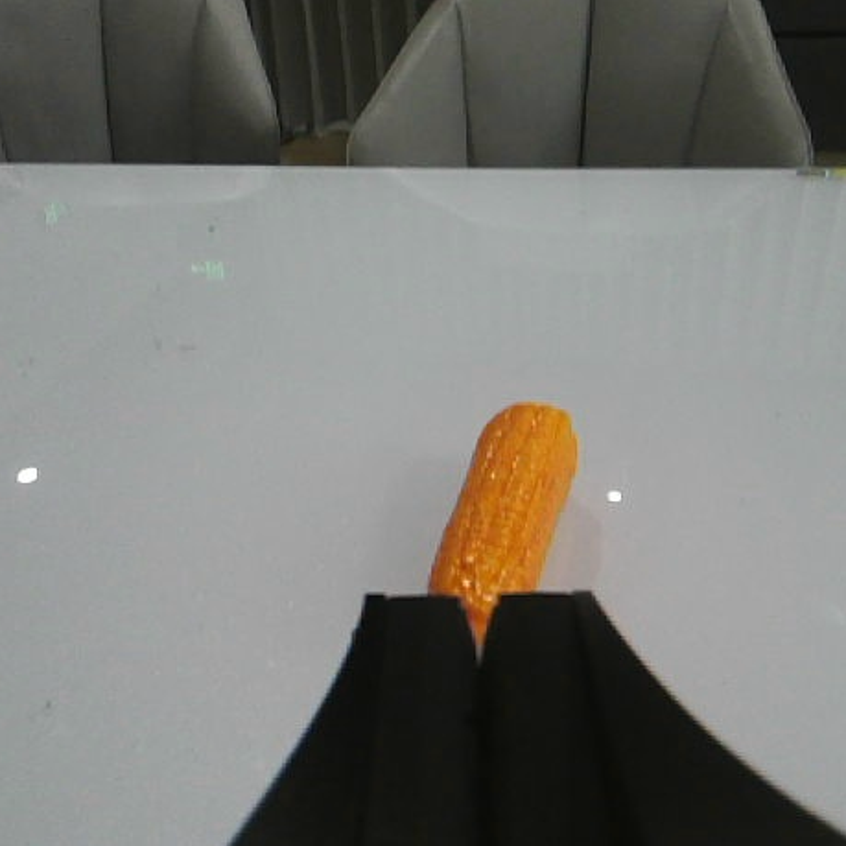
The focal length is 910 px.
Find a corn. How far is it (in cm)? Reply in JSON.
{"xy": [498, 535], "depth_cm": 33.6}
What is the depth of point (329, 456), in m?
0.452
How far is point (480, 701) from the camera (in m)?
0.093
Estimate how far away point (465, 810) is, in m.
0.076
